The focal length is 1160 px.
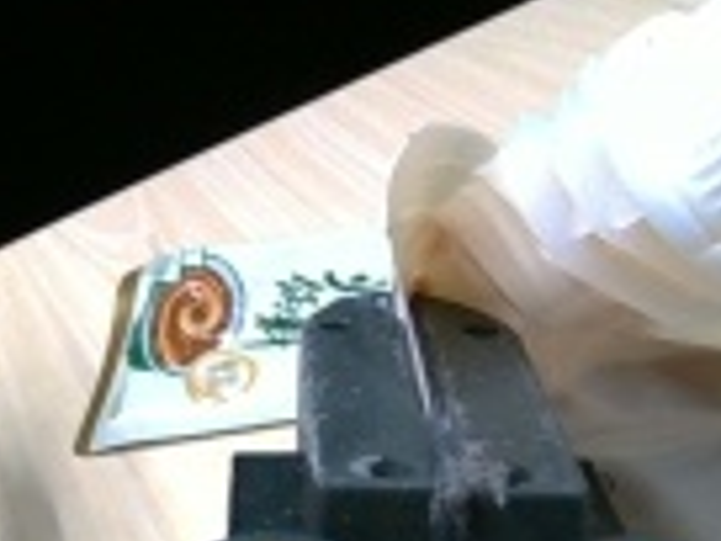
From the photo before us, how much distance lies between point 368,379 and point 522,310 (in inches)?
0.77

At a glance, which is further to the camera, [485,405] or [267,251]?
[267,251]

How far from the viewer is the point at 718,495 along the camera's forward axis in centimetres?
11.7

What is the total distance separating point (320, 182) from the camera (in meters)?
0.593

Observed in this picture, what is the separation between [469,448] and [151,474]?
37.2cm

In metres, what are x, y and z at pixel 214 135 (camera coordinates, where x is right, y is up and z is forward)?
(-0.166, 0.152, 1.296)

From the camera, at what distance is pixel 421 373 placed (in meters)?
0.095

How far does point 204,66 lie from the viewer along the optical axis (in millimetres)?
1258

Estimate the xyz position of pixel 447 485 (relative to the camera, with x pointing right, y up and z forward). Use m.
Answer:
(0.006, -0.015, 0.078)

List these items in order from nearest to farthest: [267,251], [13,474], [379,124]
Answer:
[13,474] → [267,251] → [379,124]

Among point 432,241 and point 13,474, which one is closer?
point 432,241

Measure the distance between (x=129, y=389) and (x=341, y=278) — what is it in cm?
10.2

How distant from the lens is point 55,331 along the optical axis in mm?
537

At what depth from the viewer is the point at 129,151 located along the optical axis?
1.260 meters

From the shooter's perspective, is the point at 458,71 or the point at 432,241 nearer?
the point at 432,241

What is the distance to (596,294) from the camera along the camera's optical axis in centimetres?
10.1

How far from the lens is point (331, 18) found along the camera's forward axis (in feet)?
4.271

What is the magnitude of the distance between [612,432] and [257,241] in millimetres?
453

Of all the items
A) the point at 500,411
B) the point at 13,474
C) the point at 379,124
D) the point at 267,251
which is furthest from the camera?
the point at 379,124

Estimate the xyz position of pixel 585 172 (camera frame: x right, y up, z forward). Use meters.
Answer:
(0.018, 0.008, 0.094)

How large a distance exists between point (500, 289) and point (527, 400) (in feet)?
0.066

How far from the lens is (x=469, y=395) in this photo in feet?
0.293
